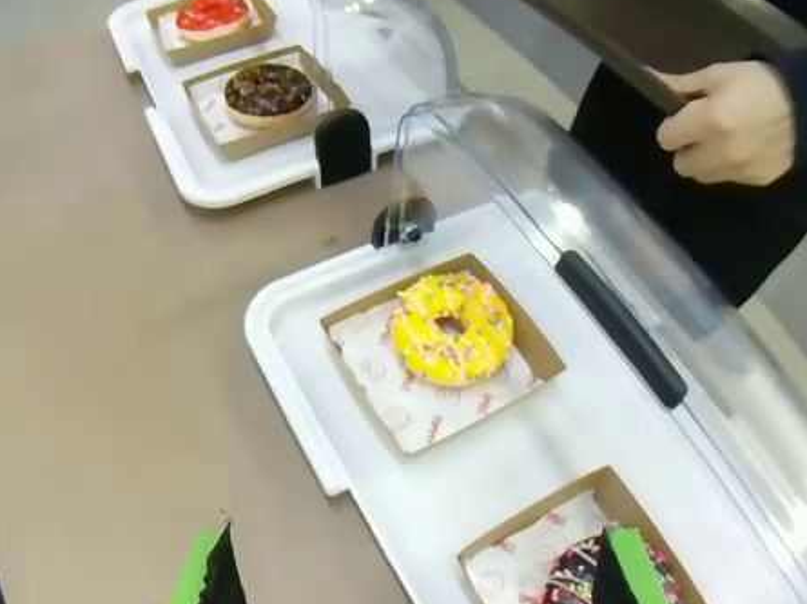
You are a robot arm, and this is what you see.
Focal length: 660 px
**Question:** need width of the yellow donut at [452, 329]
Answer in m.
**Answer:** 0.091 metres

